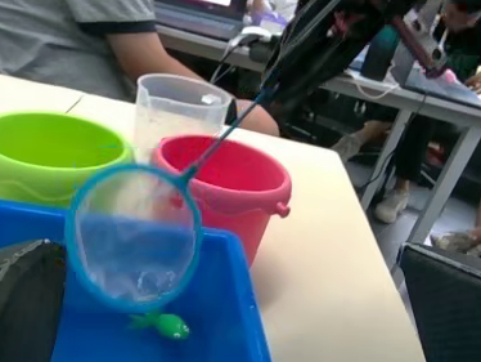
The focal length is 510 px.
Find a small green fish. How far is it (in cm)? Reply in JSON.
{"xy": [170, 326], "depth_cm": 31.2}
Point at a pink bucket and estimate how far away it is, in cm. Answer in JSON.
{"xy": [243, 197], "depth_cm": 32.0}
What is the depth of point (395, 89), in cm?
122.3
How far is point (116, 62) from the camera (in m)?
0.979
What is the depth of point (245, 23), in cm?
139.1
